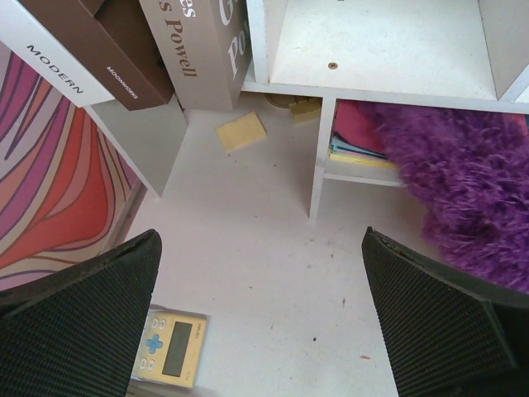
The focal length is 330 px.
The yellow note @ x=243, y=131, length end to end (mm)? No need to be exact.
76 millimetres
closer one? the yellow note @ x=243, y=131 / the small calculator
the small calculator
